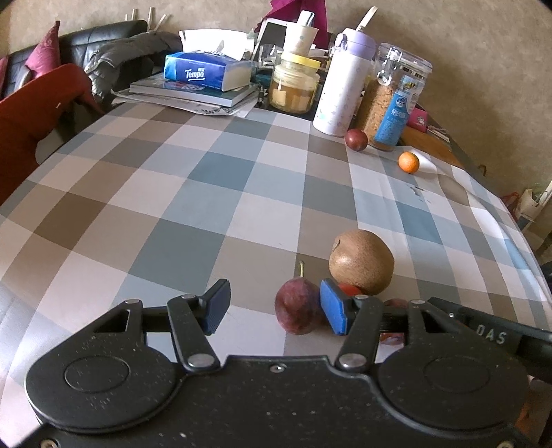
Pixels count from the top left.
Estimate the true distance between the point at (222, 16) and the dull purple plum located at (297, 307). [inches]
63.7 inches.
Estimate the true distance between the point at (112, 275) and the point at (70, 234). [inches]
2.7 inches.
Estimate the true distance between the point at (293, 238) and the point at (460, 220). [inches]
11.4 inches.
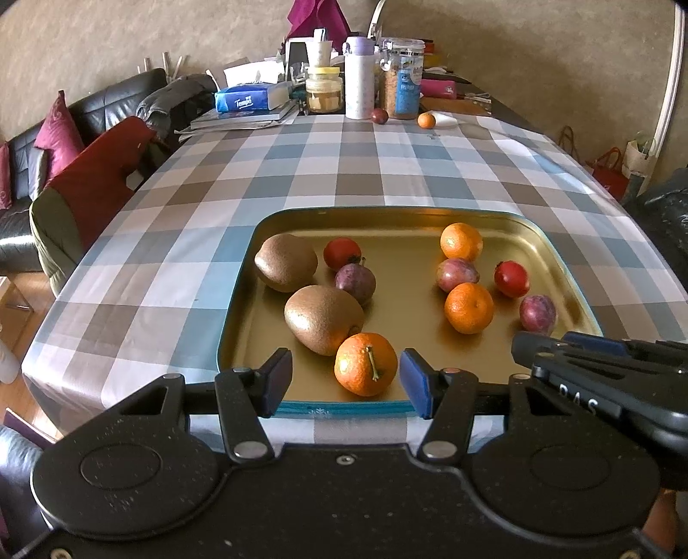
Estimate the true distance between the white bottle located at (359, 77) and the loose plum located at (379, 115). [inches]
3.8 inches.
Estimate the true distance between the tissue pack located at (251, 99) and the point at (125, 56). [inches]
64.7 inches.
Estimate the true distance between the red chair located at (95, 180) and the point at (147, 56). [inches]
64.8 inches.
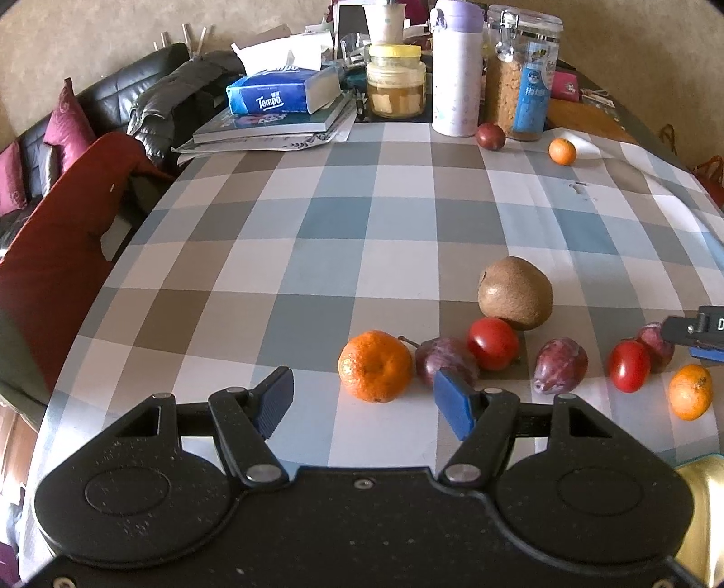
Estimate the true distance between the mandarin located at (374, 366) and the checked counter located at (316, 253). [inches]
5.3 inches.
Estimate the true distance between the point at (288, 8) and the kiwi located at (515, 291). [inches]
61.9 inches.
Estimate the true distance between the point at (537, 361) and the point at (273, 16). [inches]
64.6 inches.
